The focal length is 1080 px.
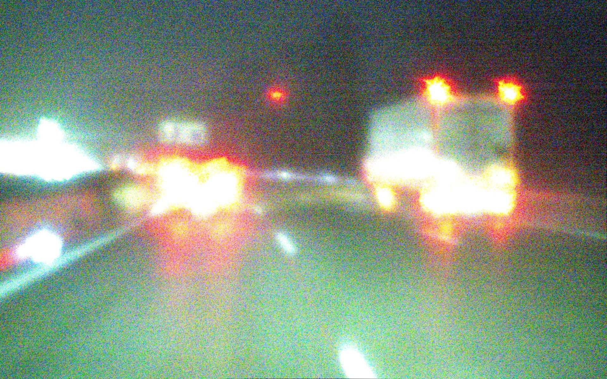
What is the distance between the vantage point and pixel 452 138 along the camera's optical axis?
3205 centimetres

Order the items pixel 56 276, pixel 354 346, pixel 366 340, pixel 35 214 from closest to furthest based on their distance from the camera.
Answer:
pixel 354 346 < pixel 366 340 < pixel 56 276 < pixel 35 214

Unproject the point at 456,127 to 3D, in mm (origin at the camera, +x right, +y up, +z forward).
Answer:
(4598, 1712, 32006)

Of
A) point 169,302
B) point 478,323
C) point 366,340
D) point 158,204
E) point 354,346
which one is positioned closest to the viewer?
point 354,346

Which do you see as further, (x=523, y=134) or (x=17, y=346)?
(x=523, y=134)

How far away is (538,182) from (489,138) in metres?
1.95

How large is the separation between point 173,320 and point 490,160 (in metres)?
22.3

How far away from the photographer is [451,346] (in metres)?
9.64

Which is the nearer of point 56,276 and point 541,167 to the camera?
point 56,276

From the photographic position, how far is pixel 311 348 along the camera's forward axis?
941cm

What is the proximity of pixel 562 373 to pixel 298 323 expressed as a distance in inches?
129

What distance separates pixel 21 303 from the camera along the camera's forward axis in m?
12.5

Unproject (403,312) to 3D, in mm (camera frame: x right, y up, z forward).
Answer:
(1118, -1376, 11829)

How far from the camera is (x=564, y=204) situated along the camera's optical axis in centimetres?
3207

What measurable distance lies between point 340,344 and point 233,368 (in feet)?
4.62

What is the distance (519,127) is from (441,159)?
2533 mm

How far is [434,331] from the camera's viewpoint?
10.3 meters

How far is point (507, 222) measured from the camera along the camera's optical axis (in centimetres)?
3224

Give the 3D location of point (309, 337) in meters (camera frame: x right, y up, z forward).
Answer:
(0.08, -1.37, 9.84)

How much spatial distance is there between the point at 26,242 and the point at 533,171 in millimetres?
17193

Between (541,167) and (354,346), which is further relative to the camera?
(541,167)

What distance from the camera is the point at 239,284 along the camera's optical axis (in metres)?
14.5

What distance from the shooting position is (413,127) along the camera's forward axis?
3218 cm
